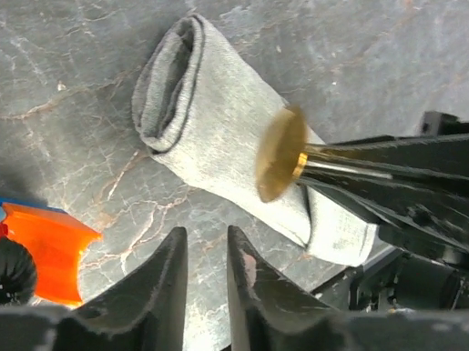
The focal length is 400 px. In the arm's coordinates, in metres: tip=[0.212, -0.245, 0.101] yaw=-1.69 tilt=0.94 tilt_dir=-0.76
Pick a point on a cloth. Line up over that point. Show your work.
Cloth: at (206, 104)
Where the gripper would land: (98, 196)
Gap right in the image: about 0.053 m
Gap up in the image: about 0.051 m
Image right, in the arm's axes = (cos(yaw), sin(yaw)) = (cos(-1.69), sin(-1.69)) = (-0.119, -0.993)
Image up, in the arm's axes = (-sin(yaw), cos(yaw)) = (0.993, -0.119)
Move = gap right * image right + gap up * image up = 0.053 * (-0.119, -0.993) + 0.051 * (0.993, -0.119) = (0.044, -0.059) m
Target = tip + move = (0.212, -0.245) + (0.044, -0.059) = (0.256, -0.304) m
Distance to move = sqrt(0.044^2 + (-0.059)^2) = 0.074 m
Already lined up (within 0.02 m)? 0.074 >= 0.02, so no
